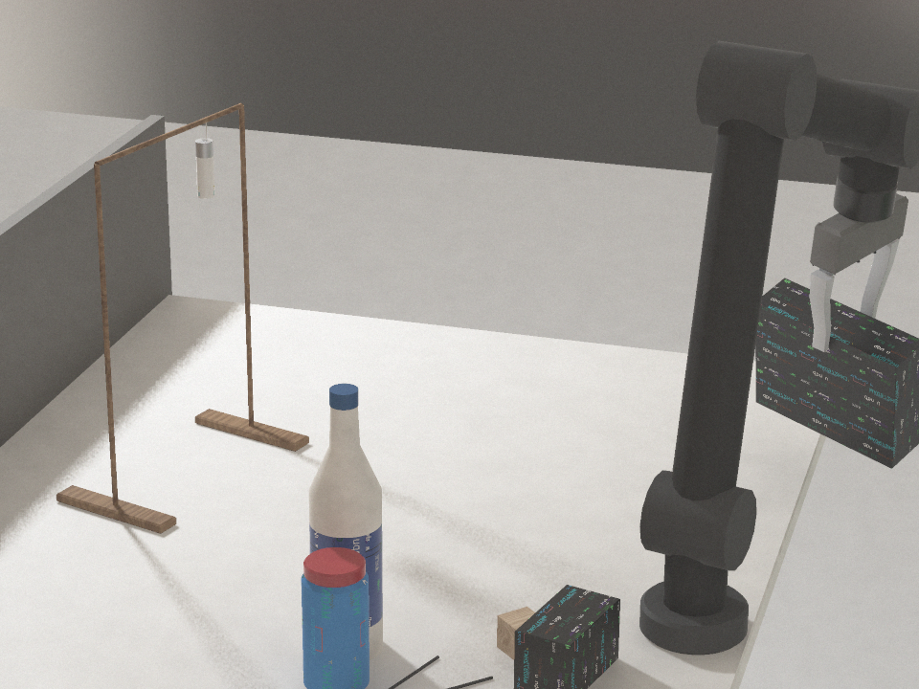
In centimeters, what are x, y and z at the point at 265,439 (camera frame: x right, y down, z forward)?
(-24.6, 12.1, 301.6)

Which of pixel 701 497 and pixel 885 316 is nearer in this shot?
pixel 701 497

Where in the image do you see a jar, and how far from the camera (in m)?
(335,620), 2.403 m

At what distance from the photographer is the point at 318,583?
2394 mm

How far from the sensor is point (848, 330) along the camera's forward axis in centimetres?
281.6

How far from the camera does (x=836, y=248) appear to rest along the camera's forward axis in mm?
2724

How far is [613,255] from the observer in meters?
6.322

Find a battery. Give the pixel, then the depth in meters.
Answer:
(205,168), 2.835 meters

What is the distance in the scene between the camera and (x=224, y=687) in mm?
2466

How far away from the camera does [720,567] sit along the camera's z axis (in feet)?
8.218

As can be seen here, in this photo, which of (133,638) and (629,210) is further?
(629,210)

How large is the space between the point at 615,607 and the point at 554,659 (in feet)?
0.347

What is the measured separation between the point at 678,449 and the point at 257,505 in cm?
59.4

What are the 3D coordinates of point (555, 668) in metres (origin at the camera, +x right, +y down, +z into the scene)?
(0.098, 0.330, 2.423)

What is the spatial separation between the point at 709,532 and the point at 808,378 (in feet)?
1.498

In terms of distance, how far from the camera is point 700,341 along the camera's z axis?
2.471 metres

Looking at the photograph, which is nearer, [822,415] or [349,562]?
[349,562]

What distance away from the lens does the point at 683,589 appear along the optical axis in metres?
2.530

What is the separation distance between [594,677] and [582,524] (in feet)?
1.187
